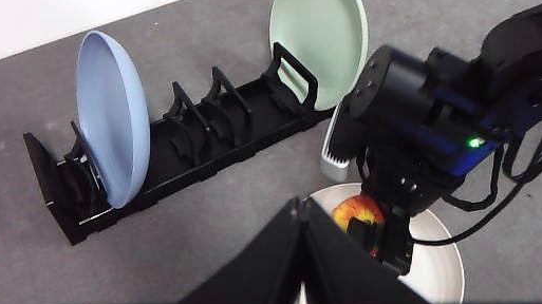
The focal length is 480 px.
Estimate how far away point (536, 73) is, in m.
0.282
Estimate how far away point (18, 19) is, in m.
0.759
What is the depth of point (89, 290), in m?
0.507
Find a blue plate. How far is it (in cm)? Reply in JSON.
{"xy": [111, 98], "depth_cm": 57.2}
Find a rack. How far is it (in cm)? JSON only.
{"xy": [205, 136], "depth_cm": 58.0}
